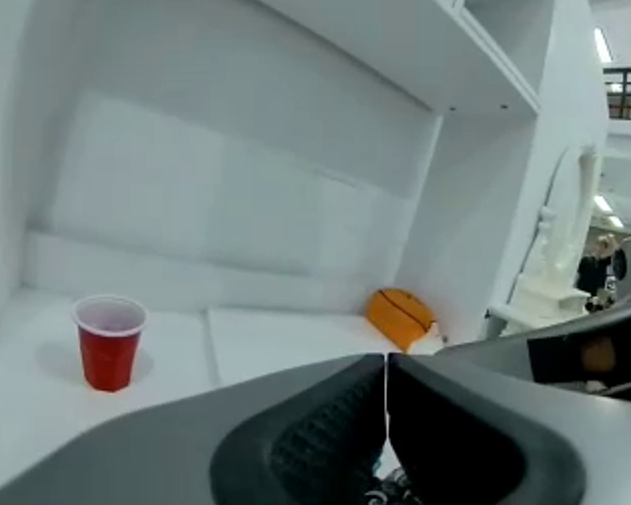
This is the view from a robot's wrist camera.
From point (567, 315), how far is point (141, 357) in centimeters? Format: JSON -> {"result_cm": 152.3}
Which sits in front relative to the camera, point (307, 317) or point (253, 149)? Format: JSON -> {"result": "point (253, 149)"}
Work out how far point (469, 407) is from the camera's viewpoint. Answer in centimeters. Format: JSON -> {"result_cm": 6.9}
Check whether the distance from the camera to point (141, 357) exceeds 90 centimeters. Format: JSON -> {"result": false}
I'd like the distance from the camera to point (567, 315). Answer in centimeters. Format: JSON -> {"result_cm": 107.8}
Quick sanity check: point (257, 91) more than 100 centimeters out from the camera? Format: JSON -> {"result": false}
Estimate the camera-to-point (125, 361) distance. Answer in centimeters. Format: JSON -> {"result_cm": 29.7}
